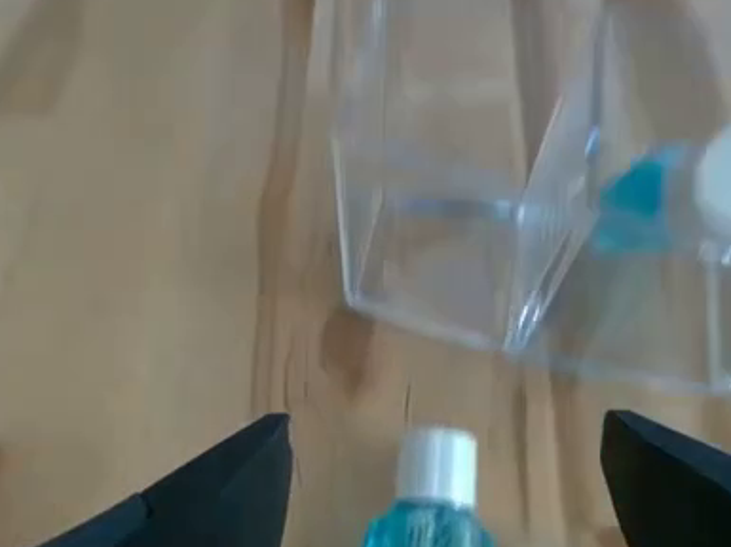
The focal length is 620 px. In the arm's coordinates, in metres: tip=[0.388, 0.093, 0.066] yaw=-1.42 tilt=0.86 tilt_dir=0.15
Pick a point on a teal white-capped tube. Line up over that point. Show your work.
Teal white-capped tube: pixel (435, 538)
Going straight down, the gripper lands at: (440, 495)
Error right in the image ≈ -0.002 m
Error up in the image ≈ -0.011 m
Image right, in the arm's axes = (cos(yaw), sin(yaw)) = (cos(-1.42), sin(-1.42)) = (0.150, -0.989)
Image up, in the arm's axes = (-sin(yaw), cos(yaw)) = (0.989, 0.150)
Move = error right × image right + error up × image up = -0.002 × (0.150, -0.989) + (-0.011) × (0.989, 0.150) = (-0.011, 0.000) m
Target = tip + move = (0.388, 0.093) + (-0.011, 0.000) = (0.377, 0.093) m
Length of the move = √((-0.011)² + 0.000²) = 0.011 m
Lined up before the move (within 0.02 m)? 0.011 < 0.02, so yes
